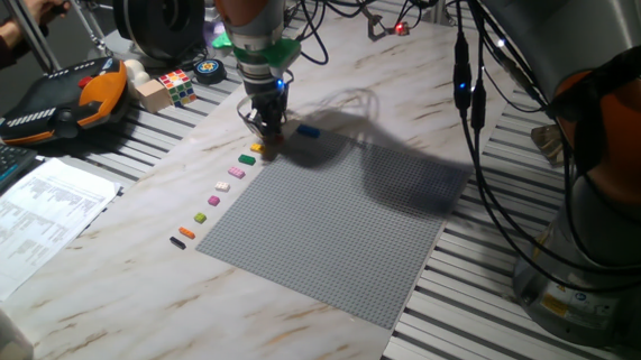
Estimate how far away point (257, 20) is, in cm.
83.5
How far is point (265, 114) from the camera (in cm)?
103.0
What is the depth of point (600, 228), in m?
0.66
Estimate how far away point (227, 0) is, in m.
0.80
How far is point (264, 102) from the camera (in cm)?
100.6
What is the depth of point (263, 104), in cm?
100.5
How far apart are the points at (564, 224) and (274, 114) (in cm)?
63.9
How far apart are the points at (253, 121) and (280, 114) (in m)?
0.10
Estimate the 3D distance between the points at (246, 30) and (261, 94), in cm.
14.9
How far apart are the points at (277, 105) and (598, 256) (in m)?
0.67
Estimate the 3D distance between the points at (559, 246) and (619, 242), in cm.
7.5
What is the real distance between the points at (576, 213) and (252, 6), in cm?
57.0
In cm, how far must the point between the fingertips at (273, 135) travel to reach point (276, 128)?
1.8
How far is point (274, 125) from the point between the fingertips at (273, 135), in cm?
2.2
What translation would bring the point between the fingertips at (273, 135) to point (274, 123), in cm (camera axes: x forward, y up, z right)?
-0.2, 2.4, 0.3
